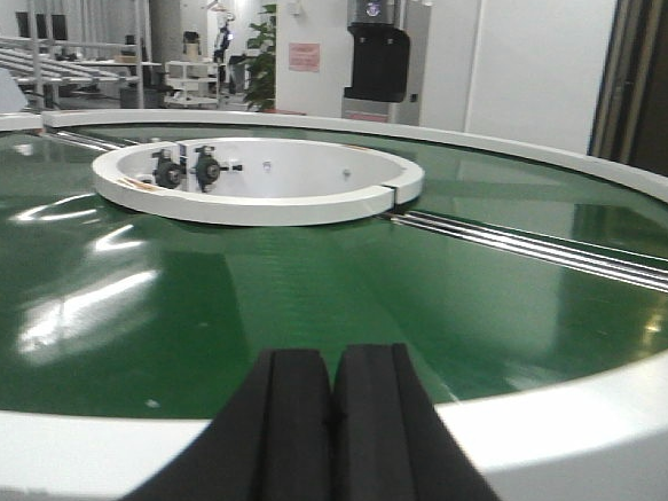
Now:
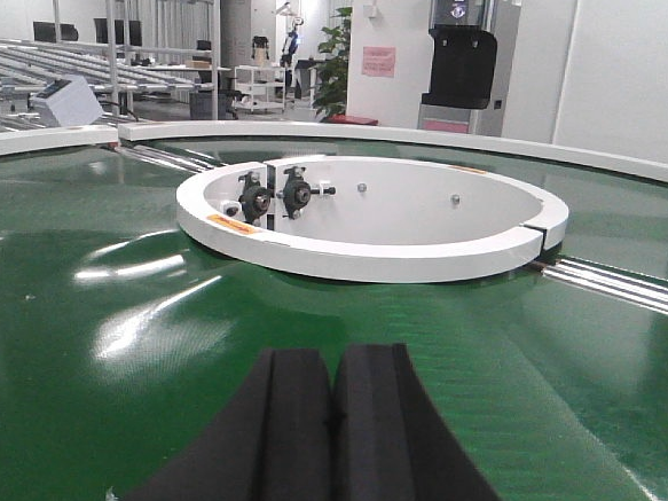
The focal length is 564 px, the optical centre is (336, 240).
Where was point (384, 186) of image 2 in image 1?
[285, 163]
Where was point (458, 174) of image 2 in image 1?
[348, 152]
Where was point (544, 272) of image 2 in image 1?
[393, 219]
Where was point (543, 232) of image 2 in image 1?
[394, 189]
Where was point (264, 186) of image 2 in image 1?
[176, 162]
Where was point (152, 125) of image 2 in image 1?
[76, 113]
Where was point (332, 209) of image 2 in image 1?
[241, 183]
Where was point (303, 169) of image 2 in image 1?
[212, 148]
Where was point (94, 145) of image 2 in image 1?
[19, 130]
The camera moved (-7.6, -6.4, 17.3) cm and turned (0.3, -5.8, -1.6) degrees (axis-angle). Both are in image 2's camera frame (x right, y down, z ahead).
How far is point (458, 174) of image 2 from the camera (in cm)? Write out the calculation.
Match in image 1: (348, 152)
Lens distortion: small
With the camera's turn undone = (348, 152) rotated by (-0.3, 5.8, 1.6) degrees = (408, 156)
Shift in x = 408 − 458 = -50 px
Pixels from centre = 408 − 336 = 72 px
Depth = (focal length × move right − pixels from centre × move ahead) ÷ shift = (564 × (-7.6) − 72 × 17.3) ÷ (-50) = (-4286.4 − 1245.6) ÷ (-50) = -5532 ÷ (-50) = 110.6 cm
